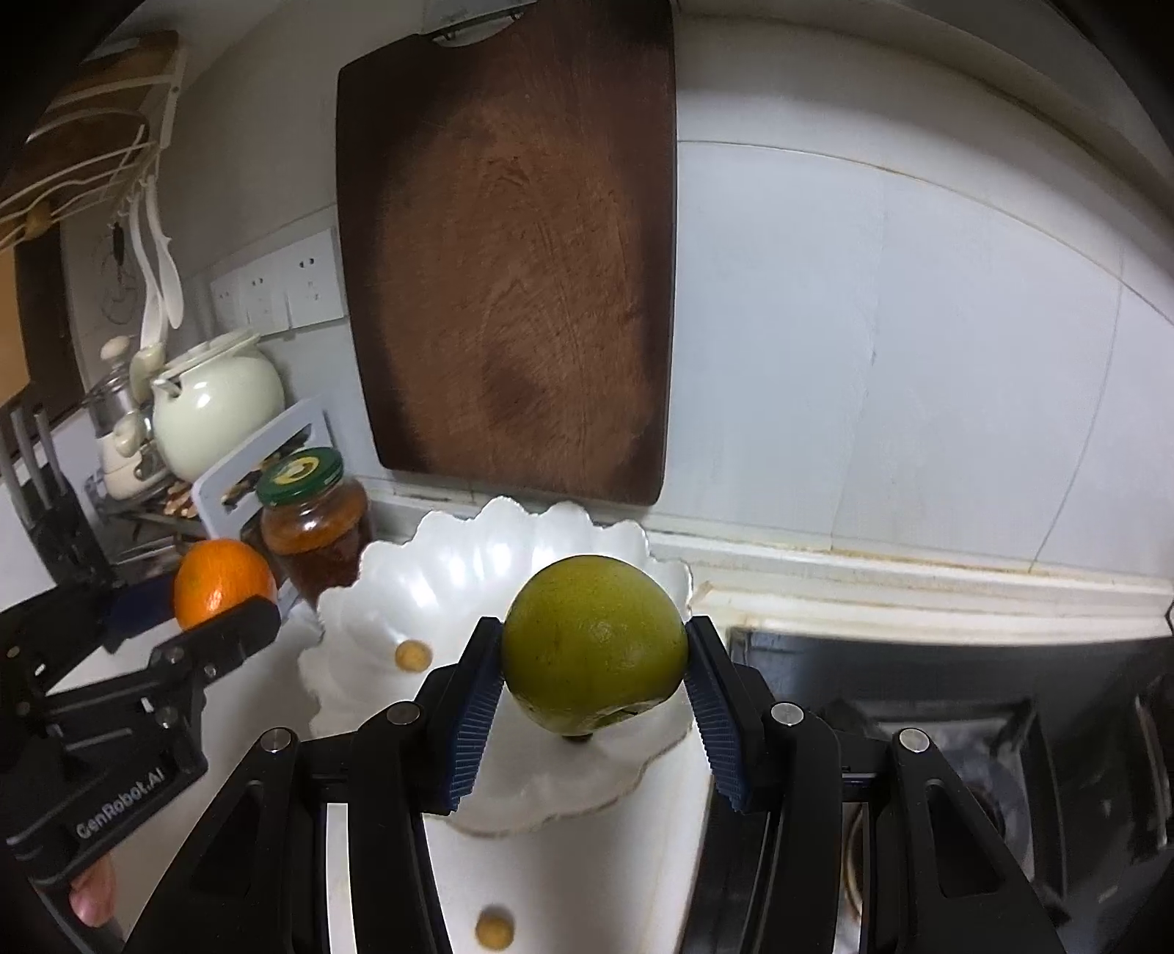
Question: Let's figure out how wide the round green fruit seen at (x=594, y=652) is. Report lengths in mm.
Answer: About 45 millimetres.

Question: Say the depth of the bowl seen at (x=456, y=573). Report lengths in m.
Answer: It's about 0.381 metres away.

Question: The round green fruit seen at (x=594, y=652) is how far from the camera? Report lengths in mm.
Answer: About 95 millimetres from the camera.

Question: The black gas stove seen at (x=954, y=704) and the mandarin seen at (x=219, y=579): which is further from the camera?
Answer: I think the black gas stove.

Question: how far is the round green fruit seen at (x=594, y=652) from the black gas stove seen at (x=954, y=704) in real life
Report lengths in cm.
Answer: 29.6 centimetres

